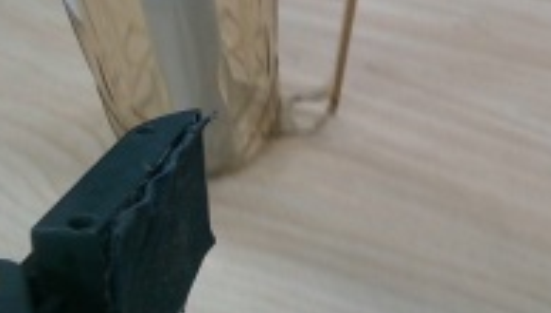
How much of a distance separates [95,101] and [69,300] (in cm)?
24.3

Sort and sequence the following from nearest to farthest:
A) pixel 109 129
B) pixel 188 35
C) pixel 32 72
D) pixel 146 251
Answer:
pixel 146 251 < pixel 188 35 < pixel 109 129 < pixel 32 72

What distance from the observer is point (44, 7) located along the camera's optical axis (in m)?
0.365

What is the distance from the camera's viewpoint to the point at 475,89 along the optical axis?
0.289m

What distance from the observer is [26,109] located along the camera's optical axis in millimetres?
302

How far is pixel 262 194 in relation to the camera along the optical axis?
253 millimetres

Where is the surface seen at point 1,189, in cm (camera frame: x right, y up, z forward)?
(-10.9, -1.2, 26.7)

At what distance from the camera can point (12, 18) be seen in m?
0.359

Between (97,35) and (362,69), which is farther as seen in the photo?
(362,69)

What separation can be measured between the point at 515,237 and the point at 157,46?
148 millimetres

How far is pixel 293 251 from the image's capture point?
23.3 centimetres

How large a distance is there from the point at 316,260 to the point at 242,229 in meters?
0.032

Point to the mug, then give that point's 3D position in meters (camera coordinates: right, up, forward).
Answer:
(171, 24), at (-0.034, 0.044, 0.209)

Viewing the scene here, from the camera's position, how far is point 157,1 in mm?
202

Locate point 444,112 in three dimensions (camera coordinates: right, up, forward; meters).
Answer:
(0.078, 0.020, 0.279)

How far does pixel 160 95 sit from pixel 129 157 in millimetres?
149

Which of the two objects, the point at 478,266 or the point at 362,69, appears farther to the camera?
the point at 362,69

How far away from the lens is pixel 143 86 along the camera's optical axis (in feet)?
0.757
